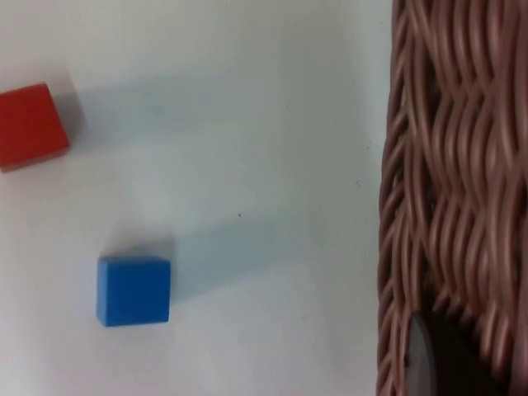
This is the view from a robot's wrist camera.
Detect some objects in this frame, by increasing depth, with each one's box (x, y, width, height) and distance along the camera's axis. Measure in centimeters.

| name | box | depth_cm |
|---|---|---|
| red cube | [0, 83, 69, 89] | 21.5 |
| blue cube | [97, 257, 74, 70] | 22.9 |

